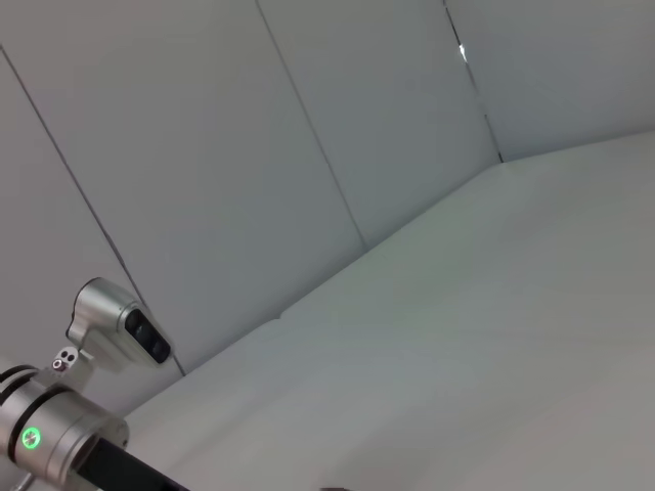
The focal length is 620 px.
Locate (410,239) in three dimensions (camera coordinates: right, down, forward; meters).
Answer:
(0.129, -0.014, 1.035)

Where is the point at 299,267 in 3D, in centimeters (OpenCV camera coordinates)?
(-5.7, 3.3, 103.2)

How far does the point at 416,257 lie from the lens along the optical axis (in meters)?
0.938

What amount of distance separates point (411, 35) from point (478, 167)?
0.948 ft

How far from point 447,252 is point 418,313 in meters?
0.188

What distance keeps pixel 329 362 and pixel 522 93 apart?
715mm

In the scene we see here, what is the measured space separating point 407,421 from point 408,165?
28.03 inches

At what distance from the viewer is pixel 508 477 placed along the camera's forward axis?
0.411 m

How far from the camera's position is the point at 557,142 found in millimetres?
1153

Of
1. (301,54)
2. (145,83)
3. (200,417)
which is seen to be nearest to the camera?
(200,417)

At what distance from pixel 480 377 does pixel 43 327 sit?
579 millimetres

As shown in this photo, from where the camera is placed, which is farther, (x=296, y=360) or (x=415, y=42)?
(x=415, y=42)

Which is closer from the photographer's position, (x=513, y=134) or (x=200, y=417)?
(x=200, y=417)

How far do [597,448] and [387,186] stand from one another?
0.780 metres

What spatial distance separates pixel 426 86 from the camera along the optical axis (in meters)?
1.189

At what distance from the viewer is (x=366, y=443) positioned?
0.523m

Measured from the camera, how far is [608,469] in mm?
379

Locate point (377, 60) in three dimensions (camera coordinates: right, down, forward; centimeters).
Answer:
(7.9, -34.1, 113.3)

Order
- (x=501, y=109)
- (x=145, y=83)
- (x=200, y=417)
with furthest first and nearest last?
(x=501, y=109) → (x=145, y=83) → (x=200, y=417)

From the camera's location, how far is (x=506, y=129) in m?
1.232

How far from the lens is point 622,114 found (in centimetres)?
103.3

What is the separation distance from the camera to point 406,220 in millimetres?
1158

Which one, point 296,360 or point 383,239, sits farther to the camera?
point 383,239
